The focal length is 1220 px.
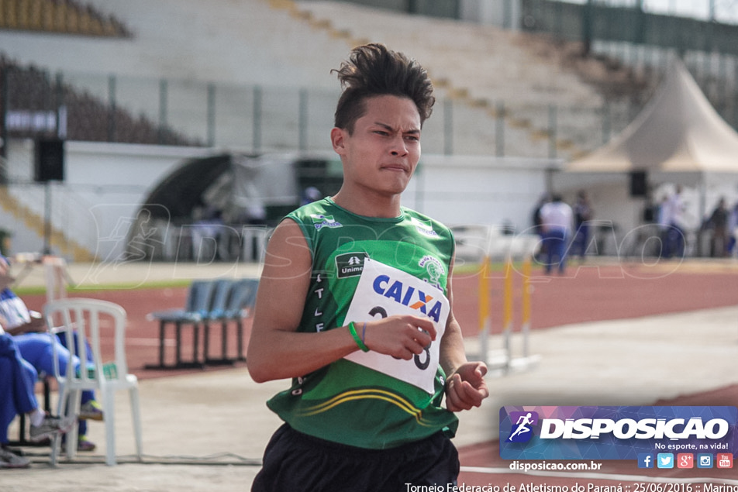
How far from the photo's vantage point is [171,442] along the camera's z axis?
8300 mm

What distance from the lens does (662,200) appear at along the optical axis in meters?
36.3

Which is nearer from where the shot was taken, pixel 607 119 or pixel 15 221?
pixel 15 221

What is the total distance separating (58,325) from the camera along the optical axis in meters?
9.14

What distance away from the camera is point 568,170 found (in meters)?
33.5

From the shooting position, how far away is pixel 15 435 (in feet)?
28.3

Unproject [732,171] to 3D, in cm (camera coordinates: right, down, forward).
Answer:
(956, -196, 3198)

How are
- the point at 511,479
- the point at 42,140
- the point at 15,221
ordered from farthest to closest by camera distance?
the point at 15,221
the point at 42,140
the point at 511,479

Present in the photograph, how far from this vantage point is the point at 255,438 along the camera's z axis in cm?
841

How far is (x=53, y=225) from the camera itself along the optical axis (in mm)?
31772

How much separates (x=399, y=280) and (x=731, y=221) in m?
35.2

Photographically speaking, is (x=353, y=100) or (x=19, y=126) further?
(x=19, y=126)

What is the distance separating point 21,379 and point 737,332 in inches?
414

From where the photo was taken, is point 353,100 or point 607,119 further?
point 607,119

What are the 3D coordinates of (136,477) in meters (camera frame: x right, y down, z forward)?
(-1.35, 1.34, 7.07)

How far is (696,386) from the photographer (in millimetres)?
10602

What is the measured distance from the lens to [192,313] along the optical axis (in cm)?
1221

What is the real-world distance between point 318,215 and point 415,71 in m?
0.47

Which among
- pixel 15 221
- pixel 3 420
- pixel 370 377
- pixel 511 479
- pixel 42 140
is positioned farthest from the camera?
pixel 15 221

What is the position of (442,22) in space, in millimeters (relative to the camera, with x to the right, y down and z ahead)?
(2981, -9086, 49571)

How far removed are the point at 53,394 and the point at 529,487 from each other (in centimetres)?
616

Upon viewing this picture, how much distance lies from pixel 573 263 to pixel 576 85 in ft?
54.0

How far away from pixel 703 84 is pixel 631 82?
376cm
